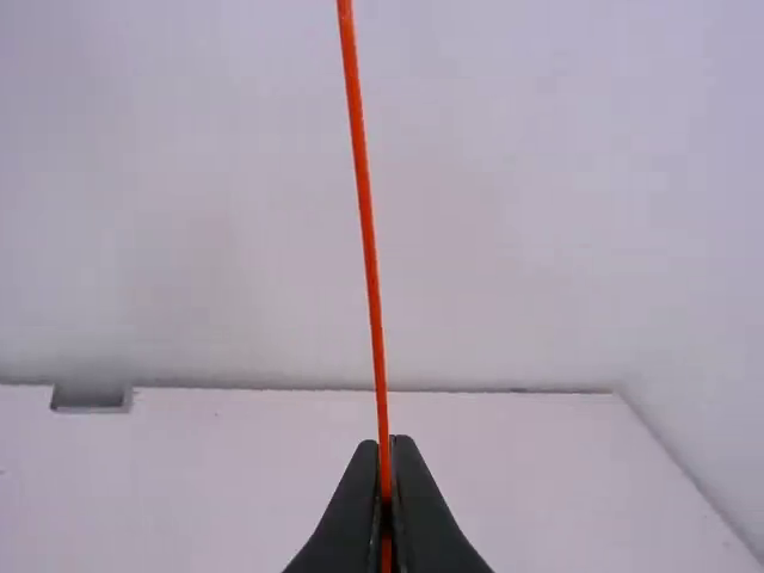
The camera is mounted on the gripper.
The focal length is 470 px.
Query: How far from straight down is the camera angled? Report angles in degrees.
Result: 60
